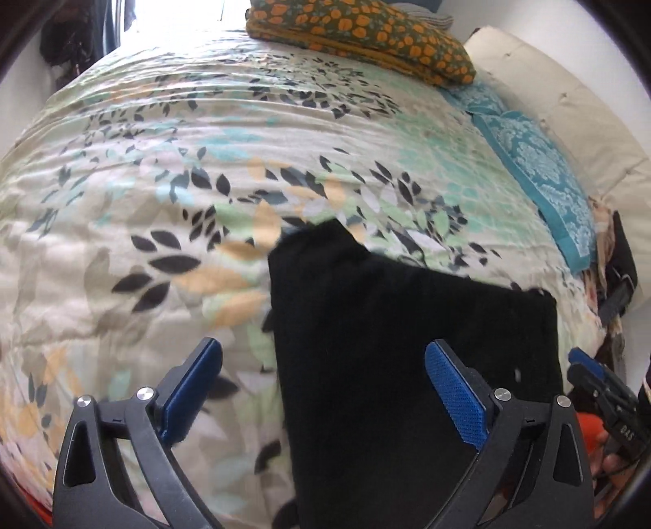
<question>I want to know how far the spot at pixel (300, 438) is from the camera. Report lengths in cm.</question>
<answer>approx. 13.6 cm</answer>
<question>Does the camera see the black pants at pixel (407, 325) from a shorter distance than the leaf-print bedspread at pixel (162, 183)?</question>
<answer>yep</answer>
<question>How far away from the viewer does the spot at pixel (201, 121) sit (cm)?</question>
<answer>approx. 28.7 cm</answer>
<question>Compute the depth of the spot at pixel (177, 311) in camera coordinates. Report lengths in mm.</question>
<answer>approx. 164 mm</answer>
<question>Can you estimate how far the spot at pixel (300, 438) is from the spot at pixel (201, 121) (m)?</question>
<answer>approx. 0.391 m</answer>
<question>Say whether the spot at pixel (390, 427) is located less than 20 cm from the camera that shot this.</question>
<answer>yep</answer>
